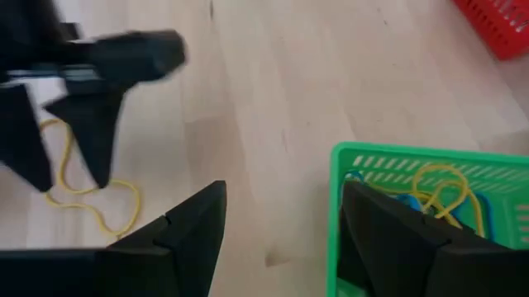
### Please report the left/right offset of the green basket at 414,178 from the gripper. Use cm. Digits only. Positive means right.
9.3

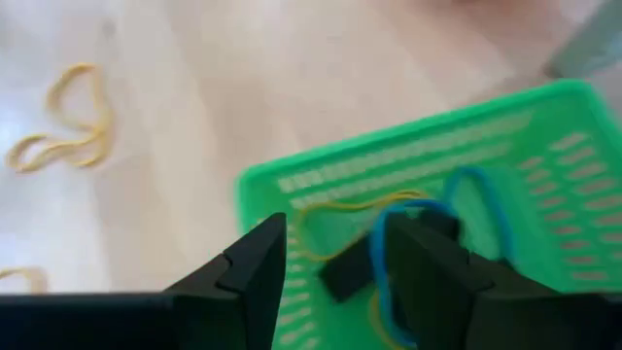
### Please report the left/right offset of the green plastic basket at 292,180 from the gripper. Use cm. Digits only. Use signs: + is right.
-1.9

